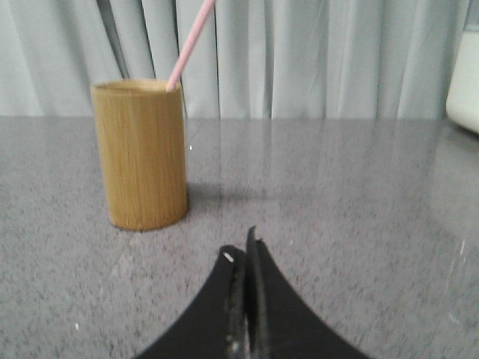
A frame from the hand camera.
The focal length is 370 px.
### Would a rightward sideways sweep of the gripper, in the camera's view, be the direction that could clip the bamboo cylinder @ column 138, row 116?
no

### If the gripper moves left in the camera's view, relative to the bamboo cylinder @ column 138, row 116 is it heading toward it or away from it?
toward it

